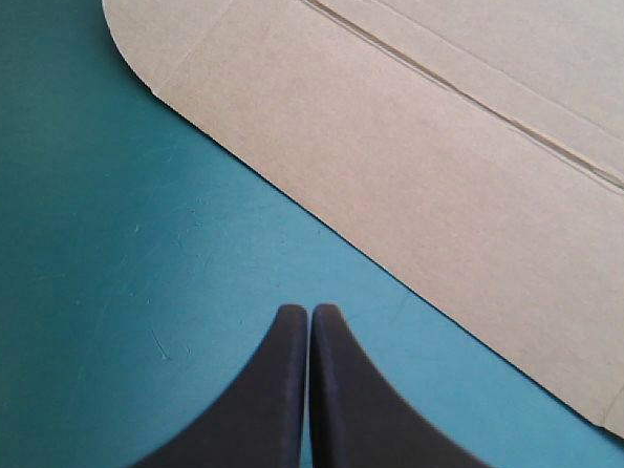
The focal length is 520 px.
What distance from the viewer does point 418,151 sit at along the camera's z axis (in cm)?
26.8

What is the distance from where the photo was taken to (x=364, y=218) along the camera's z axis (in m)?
0.267

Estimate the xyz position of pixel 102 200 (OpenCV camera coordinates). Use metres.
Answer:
(-0.108, -0.017, 0.264)

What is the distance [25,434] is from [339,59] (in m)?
0.235

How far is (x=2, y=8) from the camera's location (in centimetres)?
31.7

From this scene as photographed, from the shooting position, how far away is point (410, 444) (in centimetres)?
7.0

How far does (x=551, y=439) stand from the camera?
9.06 inches

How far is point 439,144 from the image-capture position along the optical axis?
0.880ft

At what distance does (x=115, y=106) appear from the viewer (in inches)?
11.34

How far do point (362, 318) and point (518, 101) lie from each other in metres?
0.139

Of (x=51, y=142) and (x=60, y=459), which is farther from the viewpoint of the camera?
(x=51, y=142)

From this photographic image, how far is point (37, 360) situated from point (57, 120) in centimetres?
13.2

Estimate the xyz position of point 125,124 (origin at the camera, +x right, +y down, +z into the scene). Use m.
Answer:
(-0.104, -0.061, 0.284)

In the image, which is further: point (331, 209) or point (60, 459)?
point (331, 209)

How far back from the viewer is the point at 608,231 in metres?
0.249

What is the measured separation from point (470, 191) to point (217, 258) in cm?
13.0

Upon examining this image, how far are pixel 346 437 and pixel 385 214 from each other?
20.4 centimetres

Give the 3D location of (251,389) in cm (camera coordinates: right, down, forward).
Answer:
(-1.0, 2.5, 8.3)

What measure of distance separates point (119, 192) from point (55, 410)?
0.346ft

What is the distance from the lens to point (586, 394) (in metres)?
0.233
